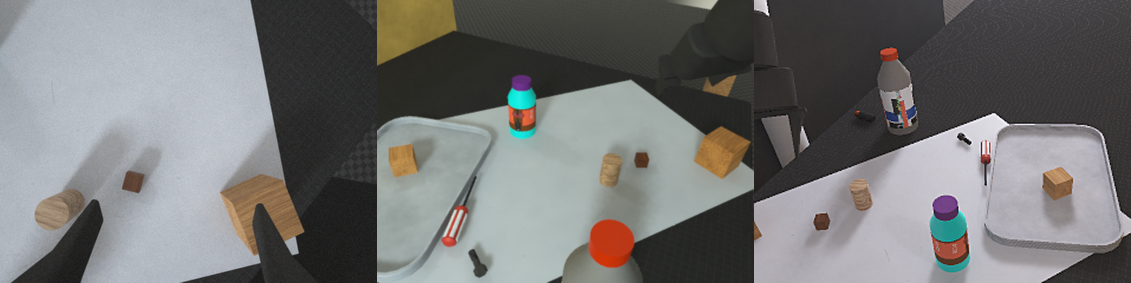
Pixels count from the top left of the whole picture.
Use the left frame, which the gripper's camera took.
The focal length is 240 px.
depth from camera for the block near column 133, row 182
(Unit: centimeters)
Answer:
~24.0 cm
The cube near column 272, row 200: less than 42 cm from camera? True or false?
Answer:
true
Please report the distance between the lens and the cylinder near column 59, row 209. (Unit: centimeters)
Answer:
~21.0 cm
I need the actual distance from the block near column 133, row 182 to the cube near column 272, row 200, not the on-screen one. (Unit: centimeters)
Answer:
~13.3 cm
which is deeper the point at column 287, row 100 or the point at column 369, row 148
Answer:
the point at column 369, row 148
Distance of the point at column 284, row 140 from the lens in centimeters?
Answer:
~27.4 cm
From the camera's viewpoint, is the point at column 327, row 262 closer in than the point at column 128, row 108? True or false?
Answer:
false
